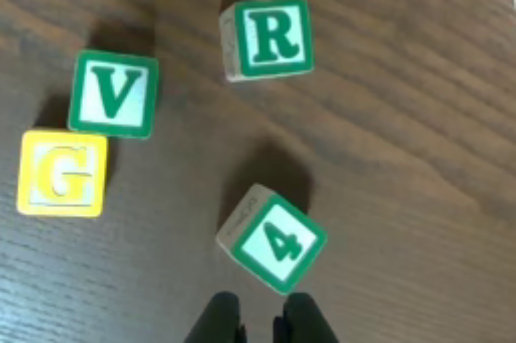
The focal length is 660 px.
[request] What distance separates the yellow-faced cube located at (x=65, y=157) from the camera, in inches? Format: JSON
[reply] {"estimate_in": 9.4}
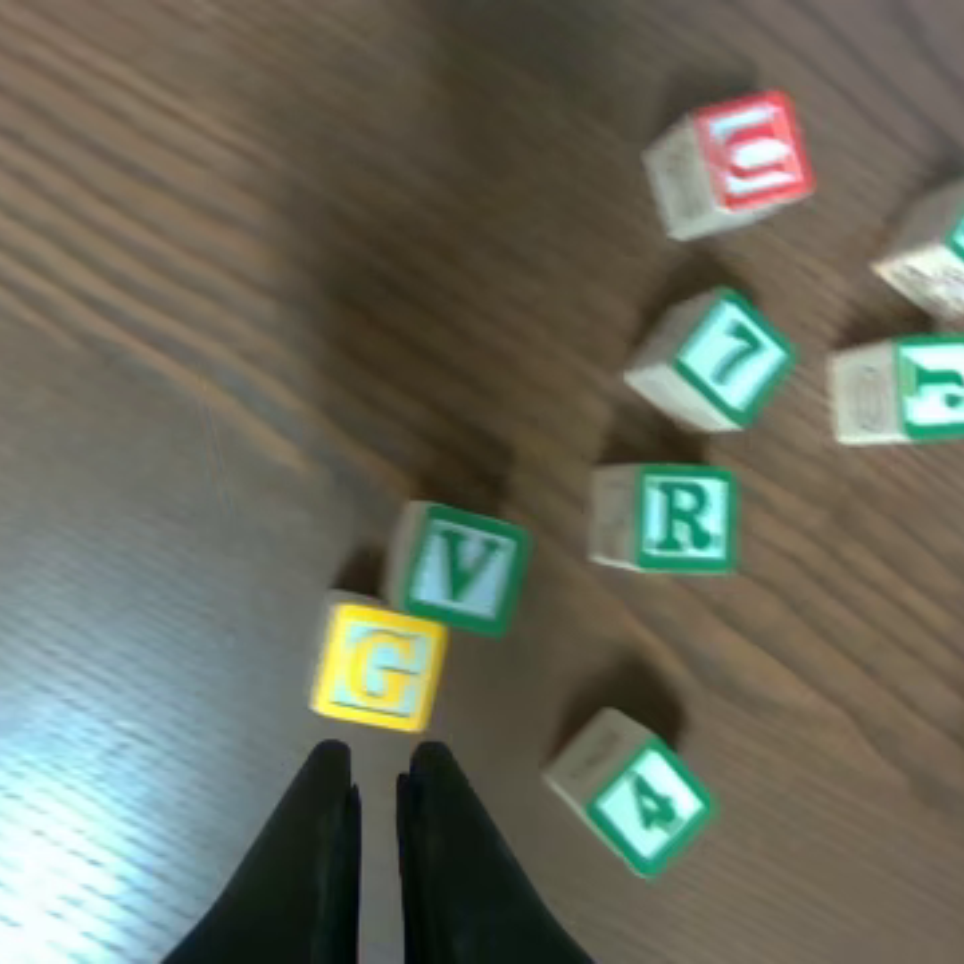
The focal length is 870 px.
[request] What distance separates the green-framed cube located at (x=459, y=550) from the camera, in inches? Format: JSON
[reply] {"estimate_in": 9.3}
